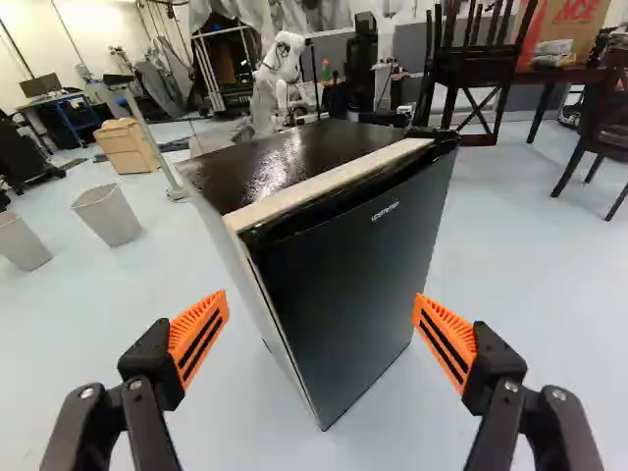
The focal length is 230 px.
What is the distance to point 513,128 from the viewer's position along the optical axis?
116.77 inches

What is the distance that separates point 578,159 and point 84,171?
5.940 metres

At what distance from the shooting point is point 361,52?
7.062 feet

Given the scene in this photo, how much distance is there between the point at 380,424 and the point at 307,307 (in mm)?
647

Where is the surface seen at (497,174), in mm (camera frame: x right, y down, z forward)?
(1526, -623, 2053)

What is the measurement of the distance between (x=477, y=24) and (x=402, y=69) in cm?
91.7

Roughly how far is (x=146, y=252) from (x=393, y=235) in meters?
1.865

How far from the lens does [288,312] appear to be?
37.0cm

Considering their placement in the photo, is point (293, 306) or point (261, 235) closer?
point (261, 235)

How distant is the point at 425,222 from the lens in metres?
0.531

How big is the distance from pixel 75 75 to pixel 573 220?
9.276m

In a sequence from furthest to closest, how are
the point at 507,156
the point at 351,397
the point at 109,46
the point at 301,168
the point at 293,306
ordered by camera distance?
the point at 109,46 > the point at 507,156 > the point at 351,397 > the point at 301,168 > the point at 293,306

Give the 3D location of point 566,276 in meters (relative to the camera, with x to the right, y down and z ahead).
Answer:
(1.204, 0.156, 1.138)

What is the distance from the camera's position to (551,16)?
63.67 inches

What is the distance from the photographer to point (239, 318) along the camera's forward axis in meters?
1.152

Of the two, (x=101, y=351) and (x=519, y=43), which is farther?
(x=519, y=43)

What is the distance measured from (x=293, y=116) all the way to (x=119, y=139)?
2136 millimetres

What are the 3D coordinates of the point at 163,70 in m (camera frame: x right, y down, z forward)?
(-4.437, -4.825, 6.335)

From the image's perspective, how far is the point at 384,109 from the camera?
1.843m

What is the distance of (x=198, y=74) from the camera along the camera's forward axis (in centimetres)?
483.8

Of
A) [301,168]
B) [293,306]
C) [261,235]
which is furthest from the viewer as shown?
[301,168]

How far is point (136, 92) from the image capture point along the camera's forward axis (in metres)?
6.293

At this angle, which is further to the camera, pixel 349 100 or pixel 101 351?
pixel 349 100
